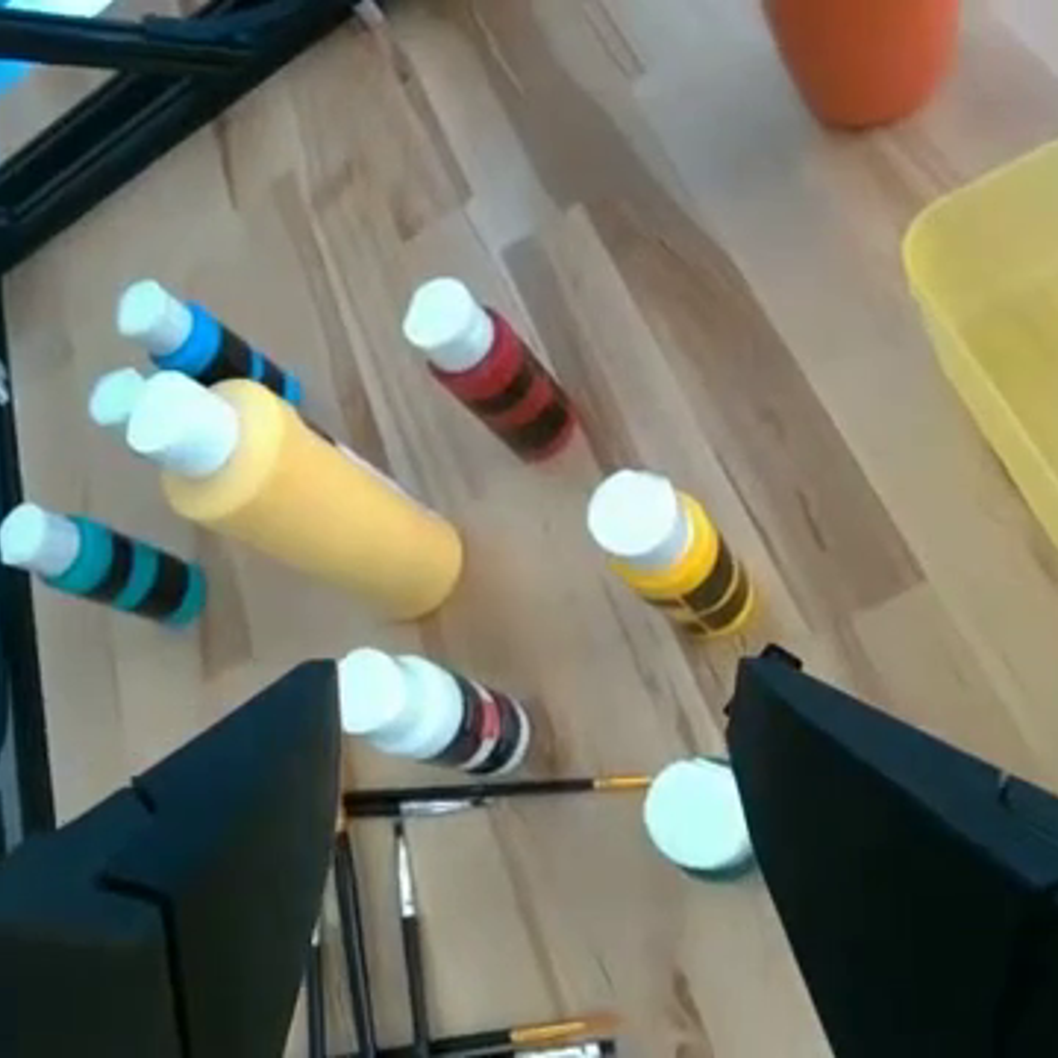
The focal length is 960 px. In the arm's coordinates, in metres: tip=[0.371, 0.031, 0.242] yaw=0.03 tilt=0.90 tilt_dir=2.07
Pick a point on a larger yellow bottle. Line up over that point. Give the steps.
Larger yellow bottle: pixel (301, 489)
Where the gripper would land: (873, 857)
Offset right in the picture ≈ -0.140 m
Offset up in the picture ≈ 0.111 m
Picture right, in the arm's axes = (cos(yaw), sin(yaw)) = (cos(0.03), sin(0.03)) = (1.000, 0.030)
Picture up, in the arm's axes = (-sin(yaw), cos(yaw)) = (-0.030, 1.000)
Move = offset right × picture right + offset up × picture up = -0.140 × (1.000, 0.030) + 0.111 × (-0.030, 1.000) = (-0.143, 0.107) m
Goal = tip + move = (0.371, 0.031) + (-0.143, 0.107) = (0.228, 0.138) m
Length of the move = √((-0.143)² + 0.107²) = 0.179 m
Already lined up (within 0.02 m)? 0.179 ≥ 0.02, so no
